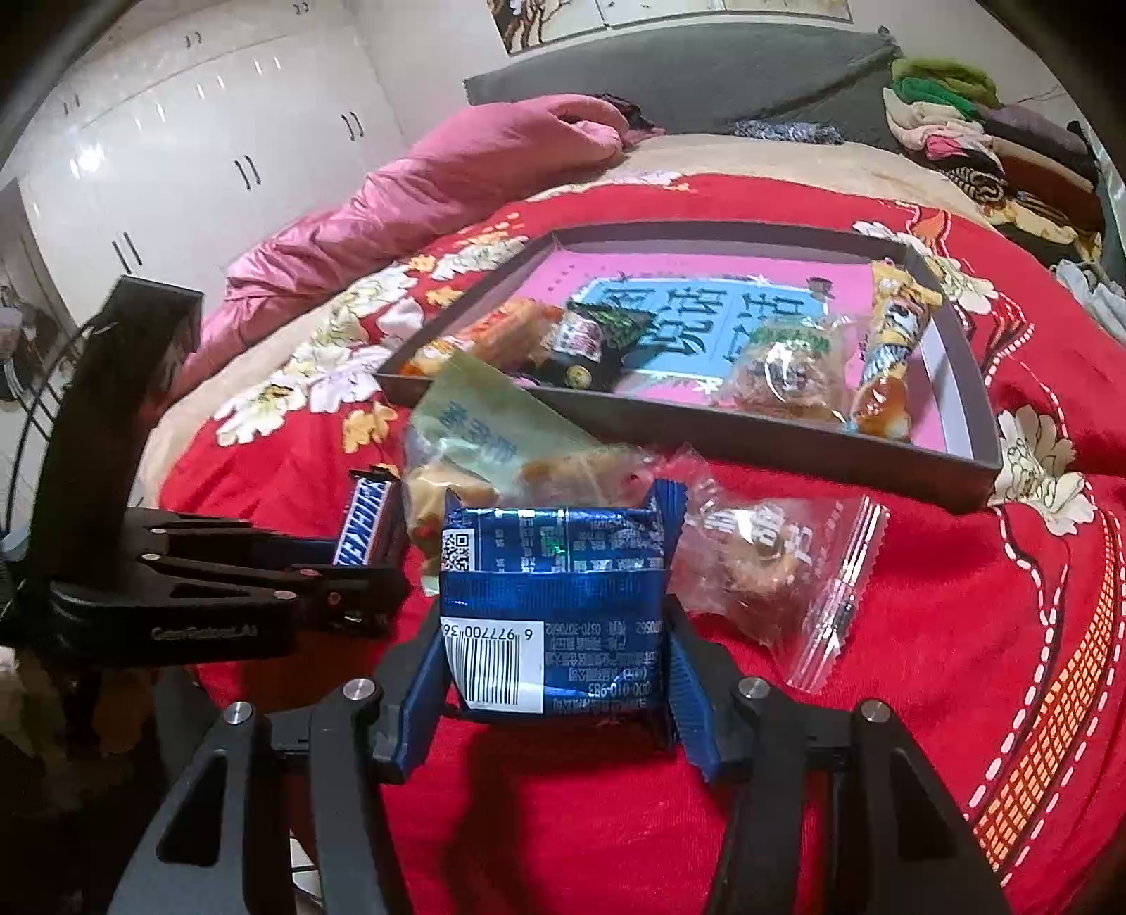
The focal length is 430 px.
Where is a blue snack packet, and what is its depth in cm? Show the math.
Location: (556, 599)
Opposite edges: (439, 606), (664, 600)
Size in the image = √((664 − 439)² + (606 − 600)²) = 225 px
Actual size ≈ 5.2 cm
Distance from the camera = focal length × actual size ÷ size in the image = 430 × 5.2 ÷ 225 = 9.9 cm
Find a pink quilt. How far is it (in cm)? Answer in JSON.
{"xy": [457, 184], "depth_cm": 62.8}
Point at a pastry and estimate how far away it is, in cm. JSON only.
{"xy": [773, 562], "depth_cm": 10.2}
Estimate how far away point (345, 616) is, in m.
0.137
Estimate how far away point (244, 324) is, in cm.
60.5
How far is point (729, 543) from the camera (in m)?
0.108
